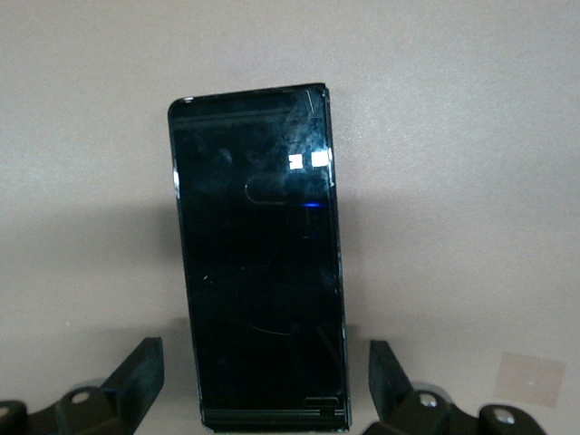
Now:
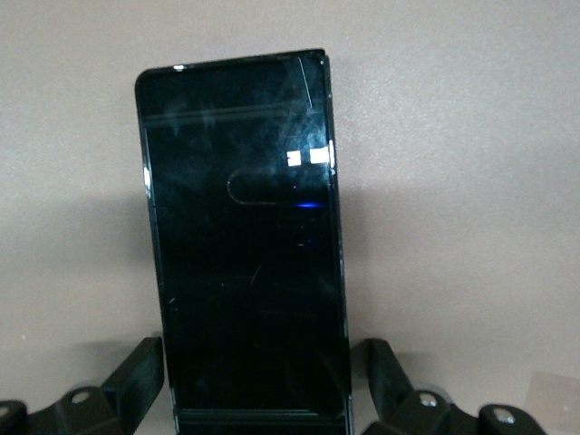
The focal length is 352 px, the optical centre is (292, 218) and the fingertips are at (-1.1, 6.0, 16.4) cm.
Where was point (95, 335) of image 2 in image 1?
[129, 322]
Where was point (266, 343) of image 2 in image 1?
[276, 326]
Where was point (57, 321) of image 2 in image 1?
[97, 310]
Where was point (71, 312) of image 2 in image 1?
[108, 302]
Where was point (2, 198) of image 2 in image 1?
[52, 205]
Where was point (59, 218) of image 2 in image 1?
[100, 222]
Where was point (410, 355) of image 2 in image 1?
[396, 340]
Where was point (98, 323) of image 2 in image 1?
[131, 312]
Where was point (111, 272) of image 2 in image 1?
[143, 268]
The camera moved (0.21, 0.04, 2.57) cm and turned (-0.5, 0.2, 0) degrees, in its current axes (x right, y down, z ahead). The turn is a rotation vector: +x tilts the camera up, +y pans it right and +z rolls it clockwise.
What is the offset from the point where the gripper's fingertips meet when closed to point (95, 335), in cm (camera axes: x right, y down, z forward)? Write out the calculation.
In image 1: (129, 322)
Lens distortion: small
Without the rotation = (129, 322) rotated by (0.5, -0.2, 0) degrees = (128, 319)
Disparity in x = 128 − 95 = 33 px
Pixels from centre = 128 − 292 = -164 px
Depth = (focal length × move right − pixels from centre × move ahead) ÷ disparity = (352 × 0.21 − (-164) × 2.57) ÷ 33 = (73.92 − (-421.48)) ÷ 33 = 495.4 ÷ 33 = 15.0 cm
Right of the camera = (x − centre x) × depth ÷ focal length = (95 − 292) × 15.0 ÷ 352 = -8.4 cm
Down from the camera = (y − centre y) × depth ÷ focal length = (335 − 218) × 15.0 ÷ 352 = 5.0 cm
From the fingertips = (right, down, depth) − fingertips = (-8.4, 5.0, 15.0) − (-1.1, 6.0, 16.4) = (-7.3, -1.0, -1.4) cm
Between the fingers? no
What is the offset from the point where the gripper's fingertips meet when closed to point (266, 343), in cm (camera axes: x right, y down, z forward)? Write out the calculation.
In image 1: (276, 326)
Lens distortion: small
Without the rotation = (276, 326) rotated by (0.5, -0.2, 0) degrees = (275, 323)
Disparity in y = 323 − 343 = -20 px
Pixels from centre = 323 − 218 = 105 px
Depth = (focal length × move down − pixels from centre × move ahead) ÷ disparity = (352 × 0.04 − 105 × 2.57) ÷ (-20) = (14.08 − 269.85) ÷ (-20) = -255.77 ÷ (-20) = 12.8 cm
Right of the camera = (x − centre x) × depth ÷ focal length = (266 − 292) × 12.8 ÷ 352 = -0.9 cm
Down from the camera = (y − centre y) × depth ÷ focal length = (343 − 218) × 12.8 ÷ 352 = 4.5 cm
From the fingertips = (right, down, depth) − fingertips = (-0.9, 4.5, 12.8) − (-1.1, 6.0, 16.4) = (0.2, -1.5, -3.6) cm
Between the fingers? no
